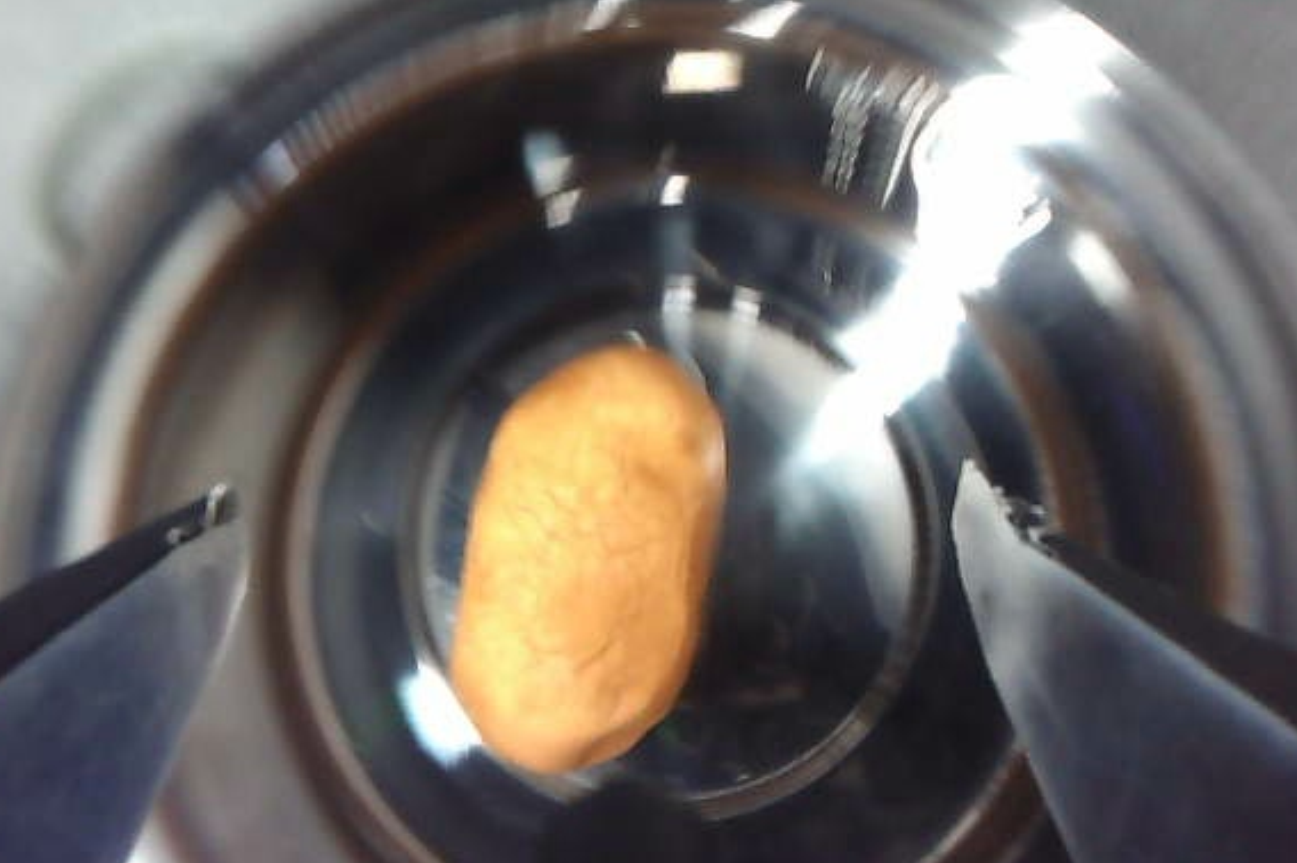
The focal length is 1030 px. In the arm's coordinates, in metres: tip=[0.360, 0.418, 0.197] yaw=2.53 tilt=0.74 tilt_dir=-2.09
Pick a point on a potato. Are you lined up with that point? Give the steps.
Potato: pixel (592, 558)
Spot straight below the gripper: (635, 581)
Offset right in the picture ≈ -0.008 m
Offset up in the picture ≈ 0.004 m
Picture right, in the arm's axes = (cos(yaw), sin(yaw)) = (cos(2.53), sin(2.53)) = (-0.819, 0.574)
Picture up, in the arm's axes = (-sin(yaw), cos(yaw)) = (-0.574, -0.819)
Move = offset right · picture right + offset up · picture up = -0.008 · (-0.819, 0.574) + 0.004 · (-0.574, -0.819) = (0.004, -0.008) m
New position = tip + move = (0.360, 0.418) + (0.004, -0.008) = (0.364, 0.410) m
Distance to move = √(0.004² + (-0.008)²) = 0.009 m
Lined up (within 0.02 m)? 0.009 < 0.02, so yes
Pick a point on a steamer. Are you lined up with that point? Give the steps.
Steamer: pixel (820, 574)
Spot straight below the gripper: (635, 581)
Offset right in the picture ≈ 0.044 m
Offset up in the picture ≈ 0.012 m
Picture right, in the arm's axes = (cos(yaw), sin(yaw)) = (cos(2.53), sin(2.53)) = (-0.819, 0.574)
Picture up, in the arm's axes = (-sin(yaw), cos(yaw)) = (-0.574, -0.819)
Move = offset right · picture right + offset up · picture up = 0.044 · (-0.819, 0.574) + 0.012 · (-0.574, -0.819) = (-0.043, 0.015) m
New position = tip + move = (0.360, 0.418) + (-0.043, 0.015) = (0.317, 0.433) m
Distance to move = √((-0.043)² + 0.015²) = 0.046 m
Lined up (within 0.02 m)? 0.046 ≥ 0.02, so no
